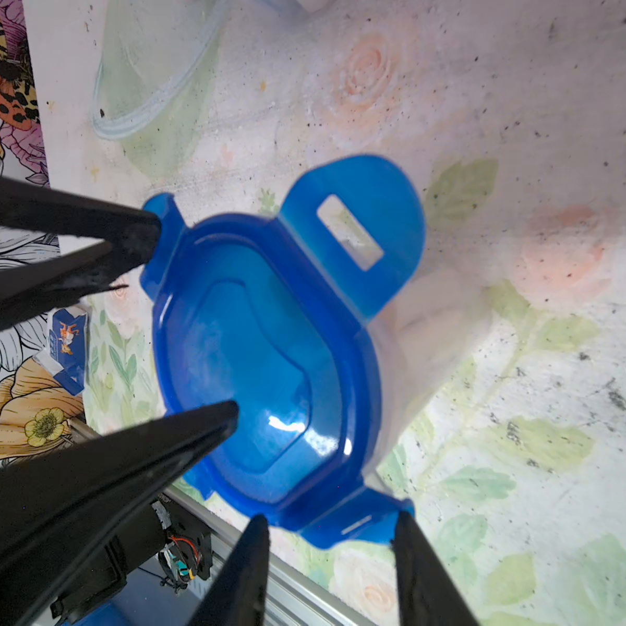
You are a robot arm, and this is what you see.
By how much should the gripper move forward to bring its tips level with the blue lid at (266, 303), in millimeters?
32
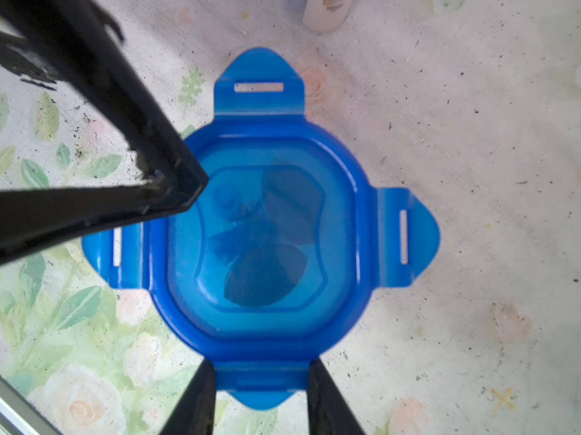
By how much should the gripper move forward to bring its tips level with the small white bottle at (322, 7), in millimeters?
205
